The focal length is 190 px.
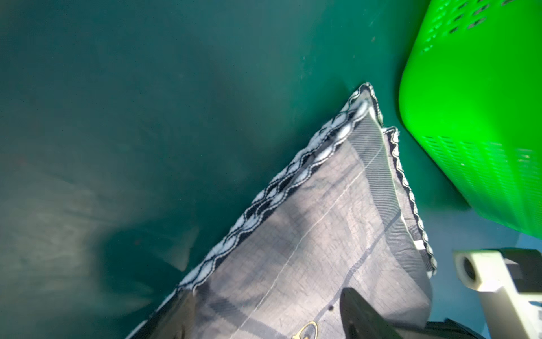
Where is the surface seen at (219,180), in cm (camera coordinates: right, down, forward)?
(-2.5, 0.3, 9.4)

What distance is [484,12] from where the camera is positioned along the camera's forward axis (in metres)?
0.111

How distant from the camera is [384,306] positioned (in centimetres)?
16.4

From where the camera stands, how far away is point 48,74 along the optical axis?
0.062 meters

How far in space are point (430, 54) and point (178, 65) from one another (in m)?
0.161

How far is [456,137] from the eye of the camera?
0.424ft

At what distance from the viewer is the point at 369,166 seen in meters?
0.127

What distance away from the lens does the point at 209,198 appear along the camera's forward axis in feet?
0.306

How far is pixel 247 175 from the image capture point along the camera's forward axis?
100 millimetres

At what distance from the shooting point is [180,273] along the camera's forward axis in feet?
0.305

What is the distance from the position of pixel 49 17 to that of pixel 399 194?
206 millimetres

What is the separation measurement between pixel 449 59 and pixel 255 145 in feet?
0.440

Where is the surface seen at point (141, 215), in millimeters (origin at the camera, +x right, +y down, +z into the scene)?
(-55, 17, 81)

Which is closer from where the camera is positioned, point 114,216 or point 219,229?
point 114,216

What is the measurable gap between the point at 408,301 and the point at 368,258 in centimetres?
6.9

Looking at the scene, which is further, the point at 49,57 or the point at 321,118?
the point at 321,118

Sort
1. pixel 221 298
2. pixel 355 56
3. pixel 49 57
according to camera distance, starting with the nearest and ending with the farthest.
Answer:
1. pixel 49 57
2. pixel 221 298
3. pixel 355 56
